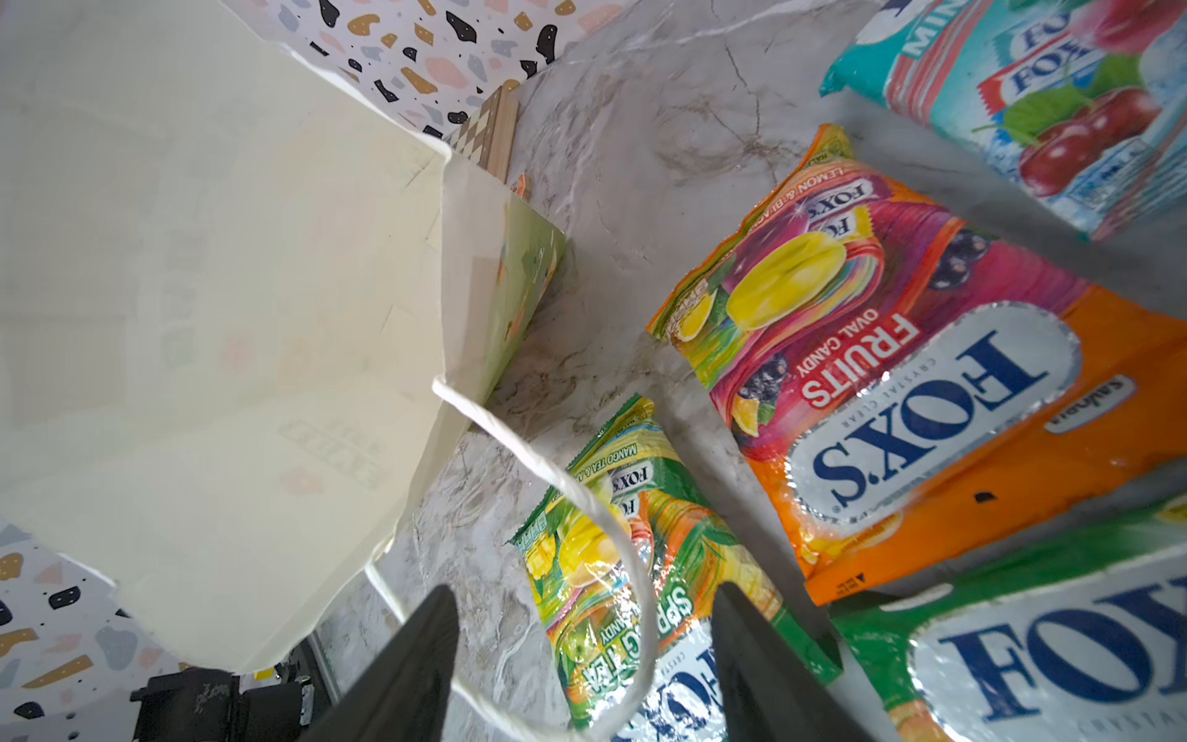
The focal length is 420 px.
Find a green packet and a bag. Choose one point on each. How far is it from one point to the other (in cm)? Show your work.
Green packet: pixel (628, 465), depth ≈ 22.7 cm
Bag: pixel (941, 390), depth ≈ 14.9 cm
Gap in the image plane ≈ 11.3 cm
Depth gap = 22.7 - 14.9 = 7.8 cm
Distance = sqrt(gap in the image plane^2 + depth gap^2) = sqrt(11.3^2 + 7.8^2) = 13.7 cm
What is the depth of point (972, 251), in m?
0.150
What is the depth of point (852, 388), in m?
0.164
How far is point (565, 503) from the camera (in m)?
0.248
